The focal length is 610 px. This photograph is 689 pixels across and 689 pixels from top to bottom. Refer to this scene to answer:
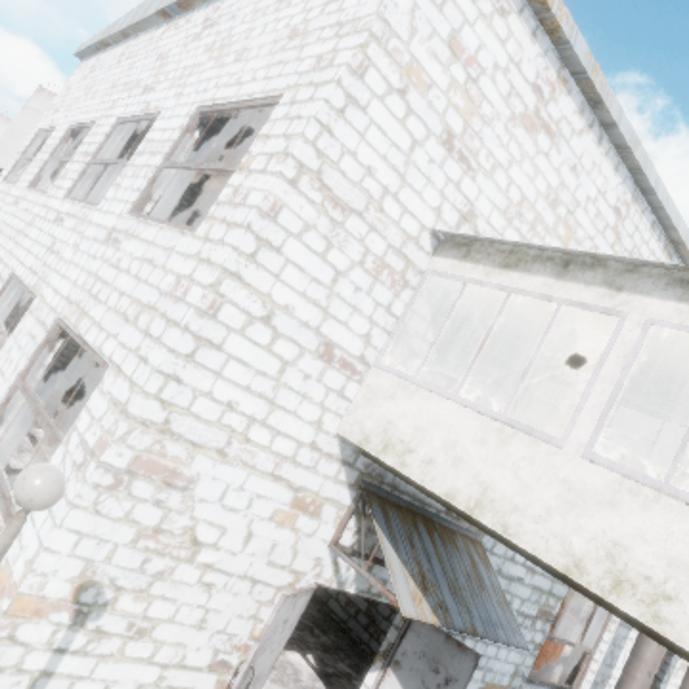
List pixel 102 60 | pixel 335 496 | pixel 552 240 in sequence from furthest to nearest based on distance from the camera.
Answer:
pixel 102 60 → pixel 552 240 → pixel 335 496

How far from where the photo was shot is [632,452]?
43.4ft

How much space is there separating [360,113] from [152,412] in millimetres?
4153

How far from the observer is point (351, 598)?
15191mm

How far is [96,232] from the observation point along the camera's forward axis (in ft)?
33.8

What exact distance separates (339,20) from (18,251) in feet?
30.9

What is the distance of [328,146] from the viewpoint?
7.02 meters

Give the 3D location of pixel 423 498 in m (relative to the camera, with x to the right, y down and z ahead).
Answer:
(1.24, 2.33, 9.53)

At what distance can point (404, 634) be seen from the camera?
10.0 meters

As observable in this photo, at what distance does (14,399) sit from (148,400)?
4136 millimetres

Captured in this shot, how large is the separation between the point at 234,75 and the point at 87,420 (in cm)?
568

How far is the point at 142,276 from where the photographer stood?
800 centimetres

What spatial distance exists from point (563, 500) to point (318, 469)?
342cm

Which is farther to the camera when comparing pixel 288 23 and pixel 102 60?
pixel 102 60

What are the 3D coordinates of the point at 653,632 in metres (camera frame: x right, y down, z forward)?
(2.65, 2.44, 5.28)

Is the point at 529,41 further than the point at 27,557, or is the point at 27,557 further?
the point at 529,41

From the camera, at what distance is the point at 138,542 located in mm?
6920

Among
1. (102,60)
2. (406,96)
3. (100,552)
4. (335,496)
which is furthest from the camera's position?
(102,60)

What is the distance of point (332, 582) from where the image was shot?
8803 mm

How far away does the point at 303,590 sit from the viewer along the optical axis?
8079mm

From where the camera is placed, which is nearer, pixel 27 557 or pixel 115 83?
pixel 27 557

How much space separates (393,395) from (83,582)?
395 centimetres

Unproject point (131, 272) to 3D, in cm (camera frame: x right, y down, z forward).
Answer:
(-286, -100, 834)
